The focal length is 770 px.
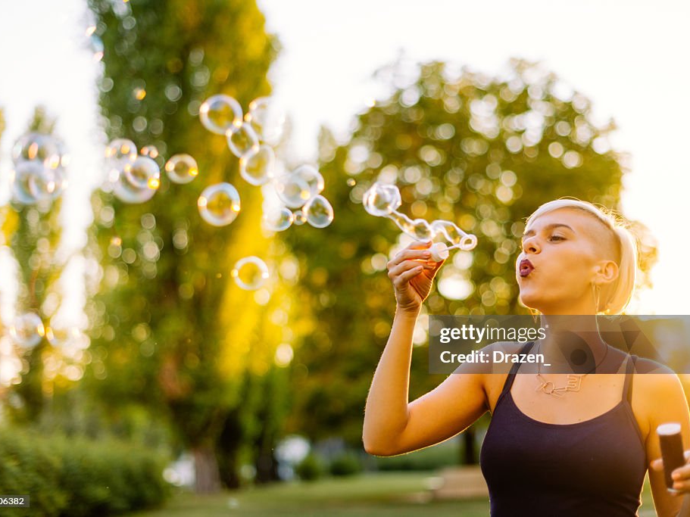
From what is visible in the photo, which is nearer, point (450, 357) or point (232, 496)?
point (450, 357)

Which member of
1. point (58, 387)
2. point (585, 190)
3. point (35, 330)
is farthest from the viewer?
point (58, 387)

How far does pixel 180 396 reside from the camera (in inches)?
689

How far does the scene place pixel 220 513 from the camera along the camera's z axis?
1263 centimetres

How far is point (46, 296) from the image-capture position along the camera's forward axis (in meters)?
19.9

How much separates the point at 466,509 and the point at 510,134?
7.97 meters

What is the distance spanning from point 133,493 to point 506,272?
826 centimetres

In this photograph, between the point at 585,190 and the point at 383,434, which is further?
the point at 585,190

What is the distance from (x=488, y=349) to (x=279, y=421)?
761 inches

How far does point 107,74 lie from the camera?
57.9ft

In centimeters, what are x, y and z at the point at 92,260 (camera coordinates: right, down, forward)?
(-717, 4, 2181)

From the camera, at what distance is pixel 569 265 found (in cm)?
172

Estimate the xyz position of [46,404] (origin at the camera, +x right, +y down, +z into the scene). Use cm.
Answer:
(-758, 371, 1955)

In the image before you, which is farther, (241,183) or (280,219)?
(241,183)

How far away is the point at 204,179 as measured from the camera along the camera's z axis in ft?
56.4

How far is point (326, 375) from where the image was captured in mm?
18646

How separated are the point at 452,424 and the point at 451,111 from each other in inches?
611

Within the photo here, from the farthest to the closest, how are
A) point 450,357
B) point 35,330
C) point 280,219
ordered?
point 35,330 → point 280,219 → point 450,357

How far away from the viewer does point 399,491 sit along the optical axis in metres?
19.9

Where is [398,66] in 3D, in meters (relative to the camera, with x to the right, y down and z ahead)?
(1.18, -4.28, 17.04)

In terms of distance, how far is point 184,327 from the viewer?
56.8 ft

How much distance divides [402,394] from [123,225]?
16274mm

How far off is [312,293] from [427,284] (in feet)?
55.7
